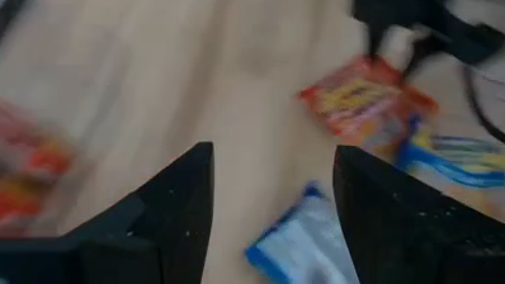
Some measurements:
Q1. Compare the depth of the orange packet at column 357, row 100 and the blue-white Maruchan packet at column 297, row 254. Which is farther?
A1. orange packet

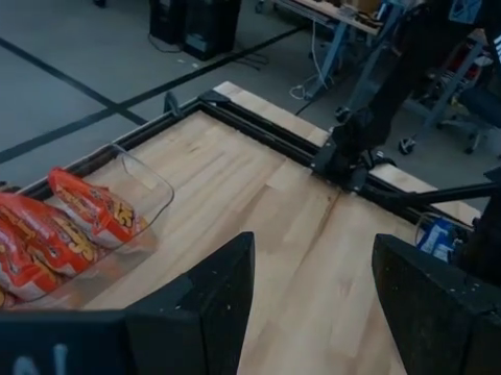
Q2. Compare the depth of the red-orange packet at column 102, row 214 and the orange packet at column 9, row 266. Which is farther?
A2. red-orange packet

